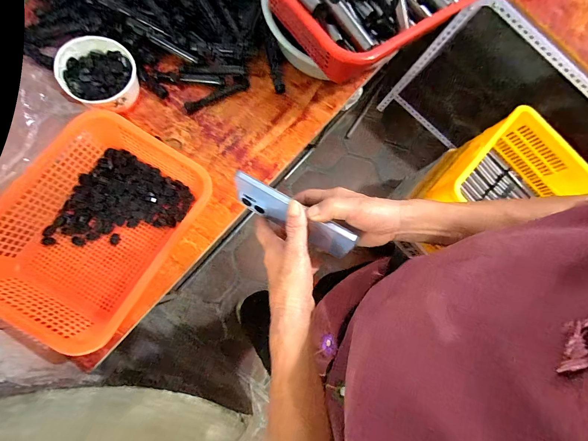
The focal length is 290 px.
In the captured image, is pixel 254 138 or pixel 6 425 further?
pixel 254 138

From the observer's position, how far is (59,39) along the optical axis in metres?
0.548

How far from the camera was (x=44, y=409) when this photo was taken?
41.3cm

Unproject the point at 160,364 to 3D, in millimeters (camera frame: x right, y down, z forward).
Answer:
(-325, 350, 700)

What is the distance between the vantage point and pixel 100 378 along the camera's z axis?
0.492m

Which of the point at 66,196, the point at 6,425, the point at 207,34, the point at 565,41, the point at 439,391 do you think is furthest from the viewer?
the point at 565,41

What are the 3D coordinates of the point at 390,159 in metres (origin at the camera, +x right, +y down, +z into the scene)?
(0.469, -0.296, 1.404)

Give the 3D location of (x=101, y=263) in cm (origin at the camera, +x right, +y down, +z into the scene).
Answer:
(-34.3, 7.7, 51.3)

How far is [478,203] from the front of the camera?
0.346 metres

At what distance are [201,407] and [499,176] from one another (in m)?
1.154

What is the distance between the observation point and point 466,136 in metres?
1.558

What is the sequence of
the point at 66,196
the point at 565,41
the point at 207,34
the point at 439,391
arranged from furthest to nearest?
the point at 565,41 > the point at 207,34 > the point at 66,196 > the point at 439,391

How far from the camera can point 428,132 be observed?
4.556 ft

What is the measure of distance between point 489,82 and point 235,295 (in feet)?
4.979

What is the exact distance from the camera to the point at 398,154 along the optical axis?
1.410m

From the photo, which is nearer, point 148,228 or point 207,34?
point 148,228

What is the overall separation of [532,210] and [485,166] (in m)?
0.784

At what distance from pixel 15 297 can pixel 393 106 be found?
1.467 m

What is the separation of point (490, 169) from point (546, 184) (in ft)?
0.580

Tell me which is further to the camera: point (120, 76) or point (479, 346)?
point (120, 76)

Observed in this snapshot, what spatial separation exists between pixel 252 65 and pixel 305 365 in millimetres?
595

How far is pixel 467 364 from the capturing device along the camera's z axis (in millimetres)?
178

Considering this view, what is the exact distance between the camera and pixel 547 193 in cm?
96.0
